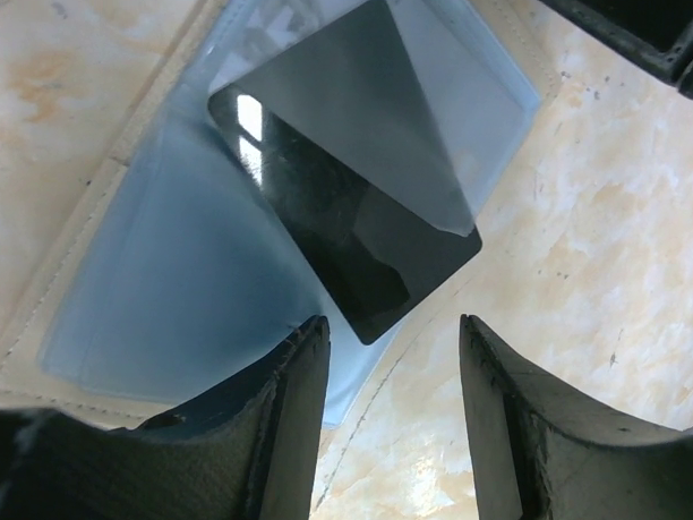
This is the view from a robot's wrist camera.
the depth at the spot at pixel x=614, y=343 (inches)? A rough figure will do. Approximately 10 inches.
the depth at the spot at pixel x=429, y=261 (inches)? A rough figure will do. Approximately 7 inches.
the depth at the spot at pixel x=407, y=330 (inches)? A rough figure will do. Approximately 7 inches.
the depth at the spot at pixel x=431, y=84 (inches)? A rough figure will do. Approximately 6 inches.
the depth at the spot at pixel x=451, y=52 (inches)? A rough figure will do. Approximately 6 inches.
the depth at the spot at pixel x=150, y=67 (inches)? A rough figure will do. Approximately 5 inches.
